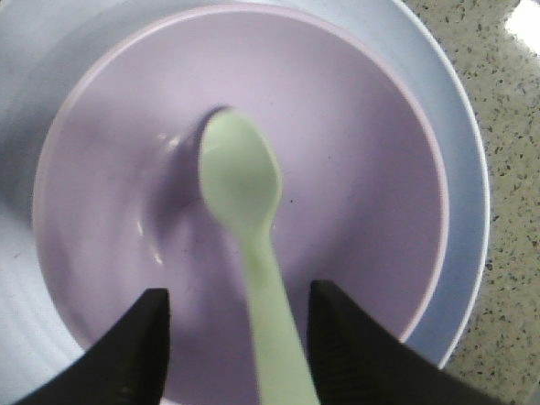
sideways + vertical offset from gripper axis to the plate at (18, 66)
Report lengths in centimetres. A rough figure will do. 8 centimetres to the left, 6 centimetres up.
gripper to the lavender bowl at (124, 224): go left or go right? Left.
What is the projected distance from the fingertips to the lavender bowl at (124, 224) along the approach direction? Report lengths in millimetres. 58 millimetres.
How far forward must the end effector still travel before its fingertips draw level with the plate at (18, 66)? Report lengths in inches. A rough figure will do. 3 inches.
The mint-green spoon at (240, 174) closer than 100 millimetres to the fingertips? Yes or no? Yes.
